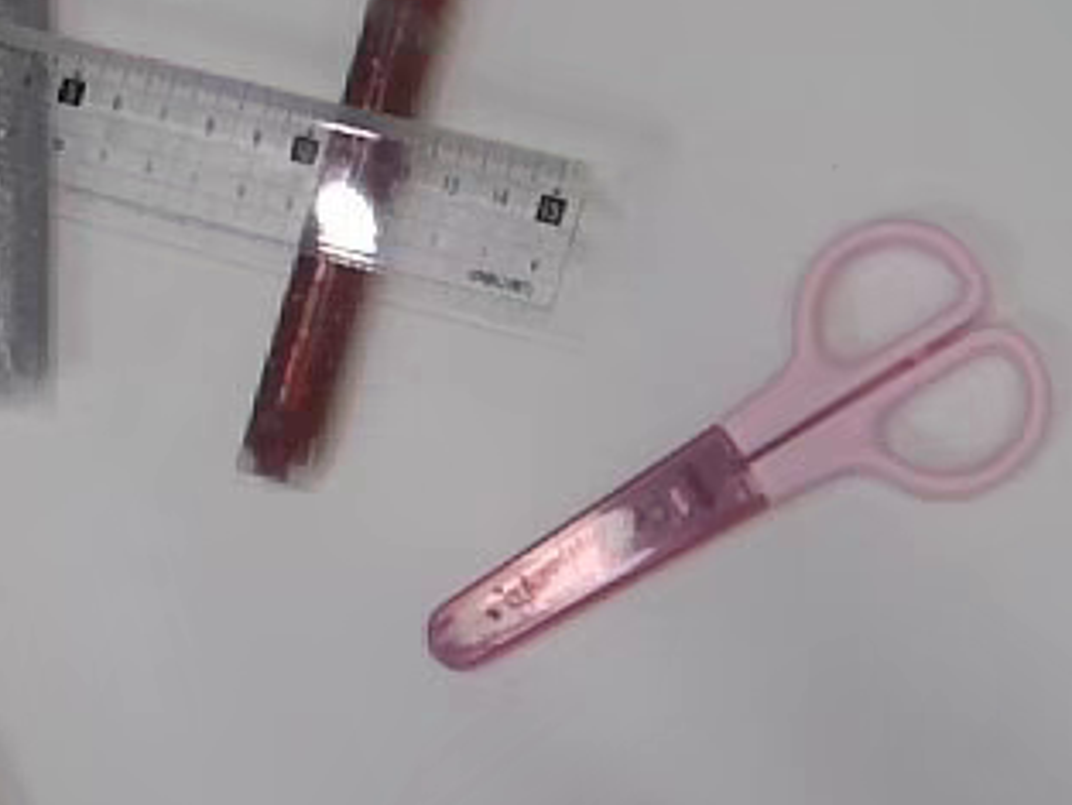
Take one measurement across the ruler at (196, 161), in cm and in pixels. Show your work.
Real size ≈ 3.0 cm
Opposite edges: (180, 229), (217, 76)
Size in pixels = sqrt((217 - 180)^2 + (229 - 76)^2) = 157 px
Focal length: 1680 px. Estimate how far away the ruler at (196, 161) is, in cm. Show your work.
Distance = focal length * real size / size in pixels = 1680 * 3.0 / 157 = 32.1 cm
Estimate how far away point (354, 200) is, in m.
0.322
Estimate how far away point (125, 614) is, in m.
0.342
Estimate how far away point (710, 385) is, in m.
0.319
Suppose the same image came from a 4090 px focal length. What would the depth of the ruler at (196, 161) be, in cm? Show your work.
Distance = focal length * real size / size in pixels = 4090 * 3.0 / 157 = 78.2 cm
